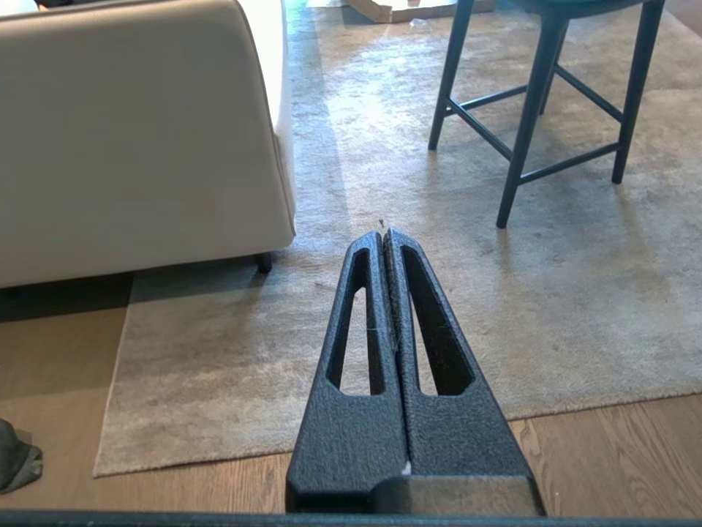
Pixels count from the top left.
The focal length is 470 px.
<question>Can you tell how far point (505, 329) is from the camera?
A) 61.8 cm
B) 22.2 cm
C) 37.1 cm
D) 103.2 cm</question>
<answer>D)</answer>
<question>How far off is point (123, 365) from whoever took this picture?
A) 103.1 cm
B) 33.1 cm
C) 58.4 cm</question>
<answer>A)</answer>
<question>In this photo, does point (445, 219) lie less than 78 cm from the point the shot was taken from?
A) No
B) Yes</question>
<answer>A)</answer>
